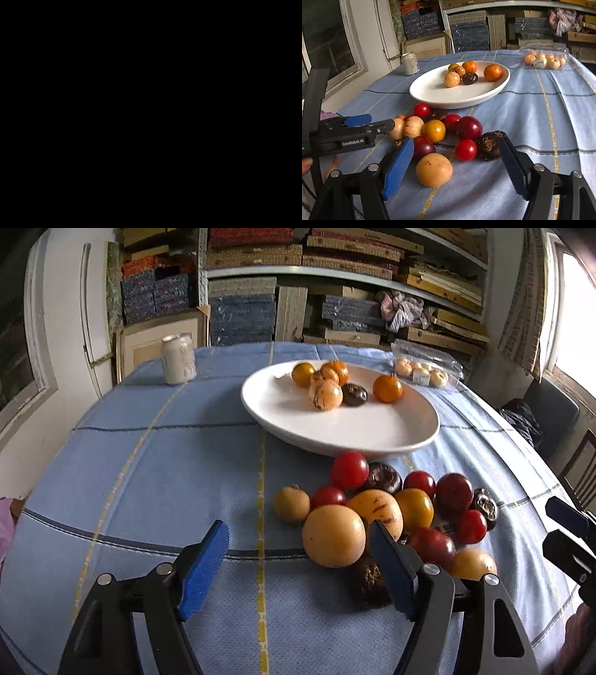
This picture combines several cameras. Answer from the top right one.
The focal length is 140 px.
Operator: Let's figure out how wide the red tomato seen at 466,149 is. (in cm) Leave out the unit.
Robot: 3.0
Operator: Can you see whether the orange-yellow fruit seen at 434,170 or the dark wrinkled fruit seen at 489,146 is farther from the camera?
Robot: dark wrinkled fruit
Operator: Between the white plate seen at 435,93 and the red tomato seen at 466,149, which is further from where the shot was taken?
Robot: white plate
